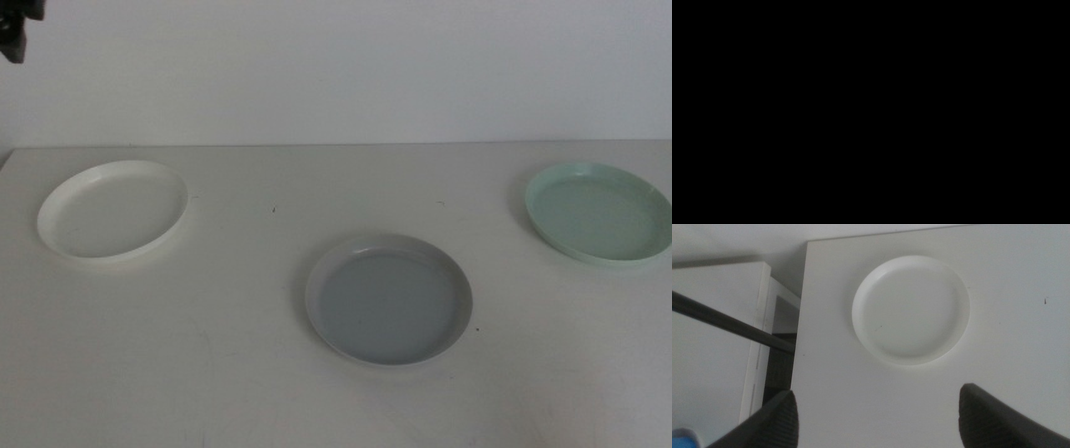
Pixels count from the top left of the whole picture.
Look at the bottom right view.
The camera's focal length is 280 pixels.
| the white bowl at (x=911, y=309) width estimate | 18.8 centimetres |
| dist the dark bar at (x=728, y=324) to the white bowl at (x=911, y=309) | 26.6 centimetres |
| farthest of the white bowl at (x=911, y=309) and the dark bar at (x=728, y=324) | the white bowl |
